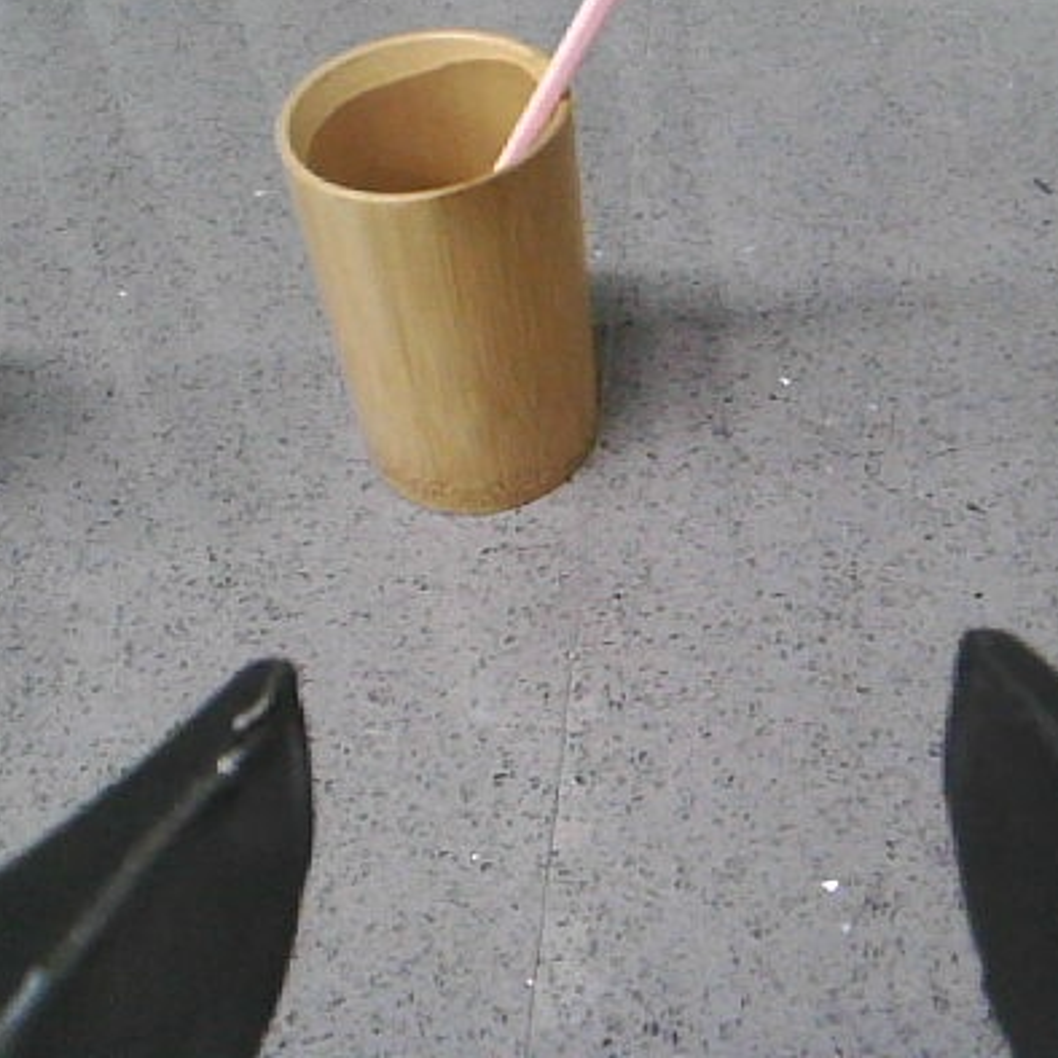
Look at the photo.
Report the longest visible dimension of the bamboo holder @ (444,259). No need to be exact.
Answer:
15 cm
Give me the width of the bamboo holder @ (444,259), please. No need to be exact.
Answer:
7 cm
